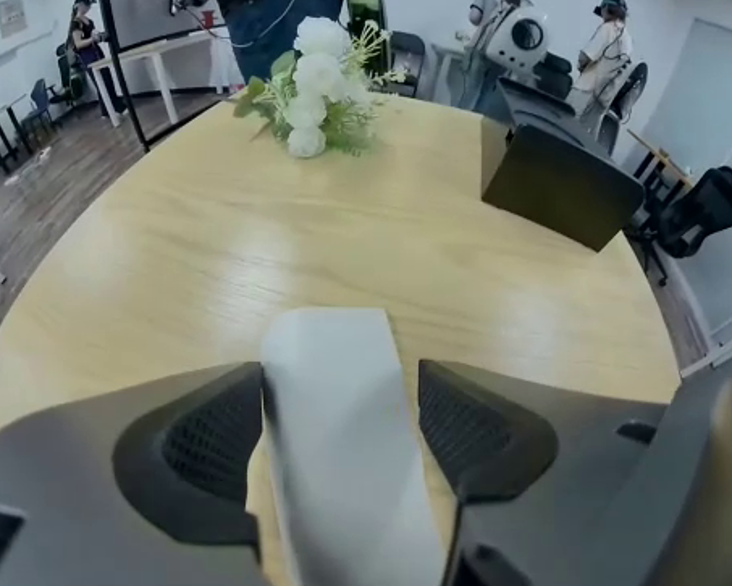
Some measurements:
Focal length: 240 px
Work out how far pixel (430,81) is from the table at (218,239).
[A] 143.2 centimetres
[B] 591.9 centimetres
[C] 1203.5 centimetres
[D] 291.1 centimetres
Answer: D
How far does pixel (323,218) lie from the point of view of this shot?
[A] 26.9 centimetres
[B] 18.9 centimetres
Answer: B
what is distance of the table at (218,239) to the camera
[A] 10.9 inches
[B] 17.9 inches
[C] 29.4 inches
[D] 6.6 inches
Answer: D
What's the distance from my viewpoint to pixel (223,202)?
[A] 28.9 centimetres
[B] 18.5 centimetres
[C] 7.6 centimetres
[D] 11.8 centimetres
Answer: B
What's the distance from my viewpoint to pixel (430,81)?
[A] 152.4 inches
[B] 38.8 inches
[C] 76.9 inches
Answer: C
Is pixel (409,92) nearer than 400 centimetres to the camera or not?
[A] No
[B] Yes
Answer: B
